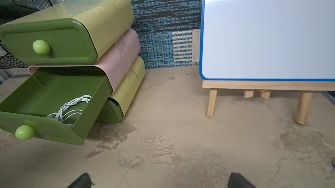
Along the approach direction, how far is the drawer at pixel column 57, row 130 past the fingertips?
roughly 121 millimetres

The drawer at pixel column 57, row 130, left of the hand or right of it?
left

